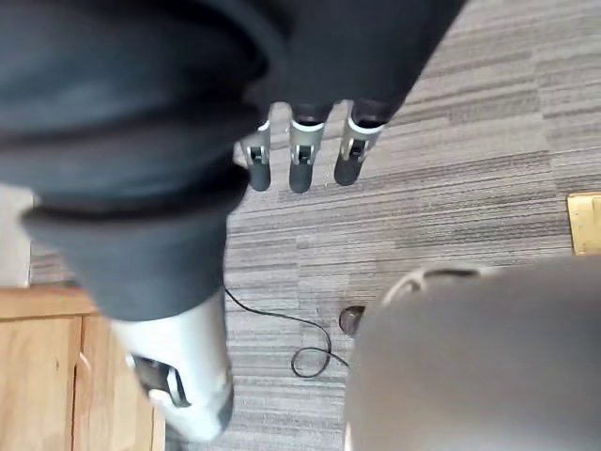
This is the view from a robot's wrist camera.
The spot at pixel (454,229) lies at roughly 55cm from the camera.
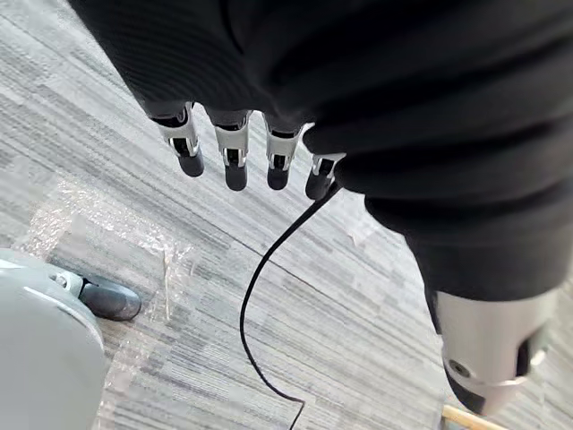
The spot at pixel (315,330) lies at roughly 70cm from the camera.
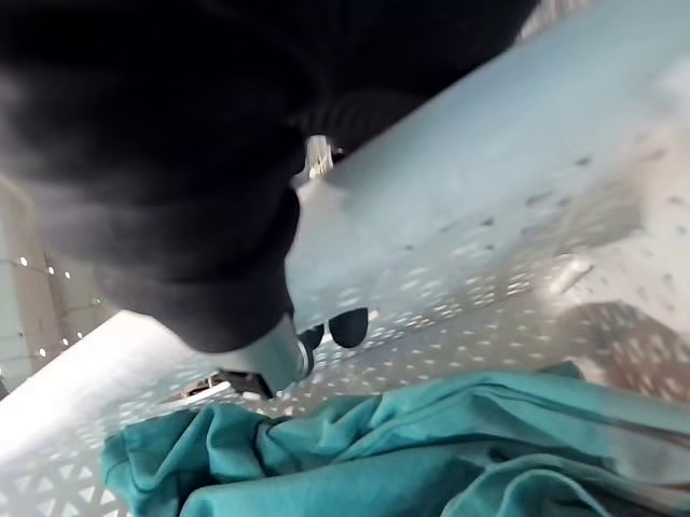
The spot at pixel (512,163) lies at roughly 7cm from the camera.
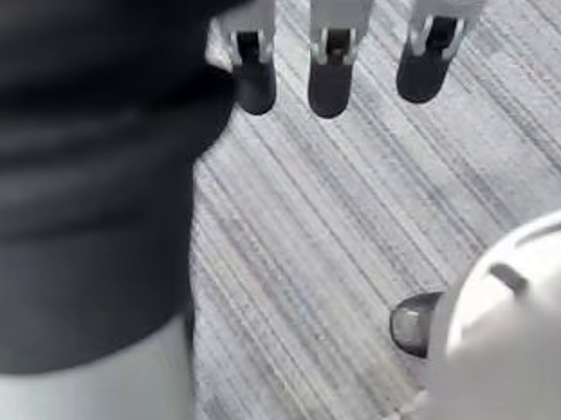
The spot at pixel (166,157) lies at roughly 6cm from the camera.
